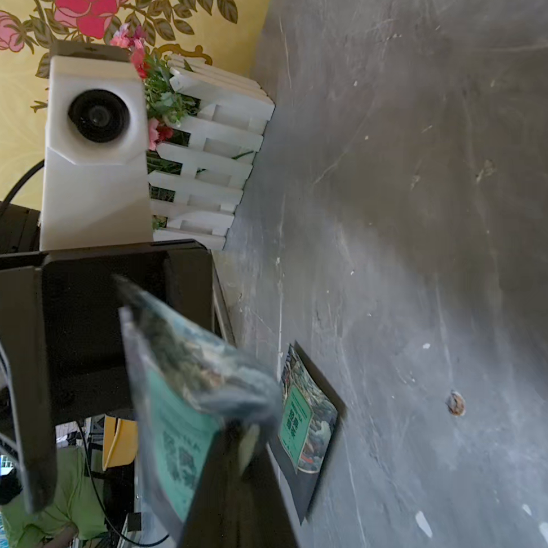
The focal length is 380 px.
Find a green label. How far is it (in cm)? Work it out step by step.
Pixel: (295, 411)
Edge pixels: (288, 455), (301, 393)
Size in pixels = √((301 - 288)² + (455 - 393)²) = 63 px
True size ≈ 4.9 cm
Depth = focal length × true size / size in pixels = 380 × 4.9 / 63 = 29.6 cm
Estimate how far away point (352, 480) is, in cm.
23.4
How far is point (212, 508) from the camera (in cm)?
7.0
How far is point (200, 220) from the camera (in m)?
0.505
